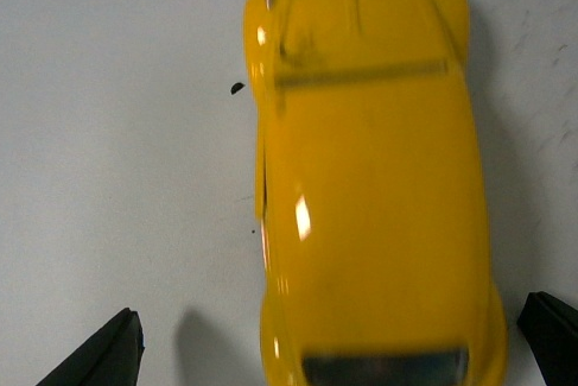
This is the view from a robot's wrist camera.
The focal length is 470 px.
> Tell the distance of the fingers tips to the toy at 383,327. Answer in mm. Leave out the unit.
26
